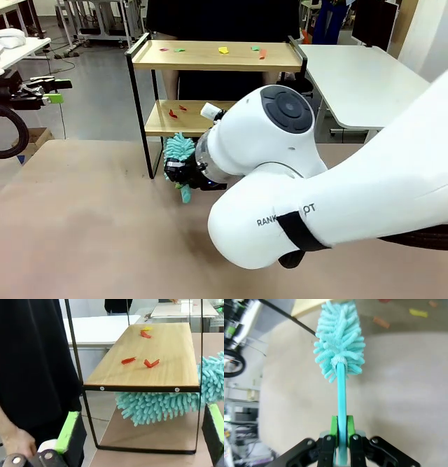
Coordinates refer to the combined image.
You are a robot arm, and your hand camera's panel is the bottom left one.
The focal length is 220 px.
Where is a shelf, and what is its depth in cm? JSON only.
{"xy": [144, 352], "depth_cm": 48.9}
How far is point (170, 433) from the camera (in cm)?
46.5
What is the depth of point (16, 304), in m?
0.46
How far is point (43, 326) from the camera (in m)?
0.56
